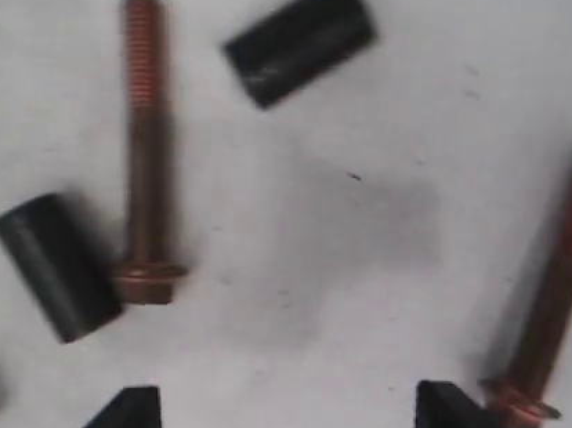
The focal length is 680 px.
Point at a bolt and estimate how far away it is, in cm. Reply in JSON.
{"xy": [141, 155], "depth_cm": 16.8}
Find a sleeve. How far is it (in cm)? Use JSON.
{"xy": [57, 268], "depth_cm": 16.3}
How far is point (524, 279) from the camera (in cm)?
18.5
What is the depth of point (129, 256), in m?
0.171
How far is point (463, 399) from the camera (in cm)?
10.7
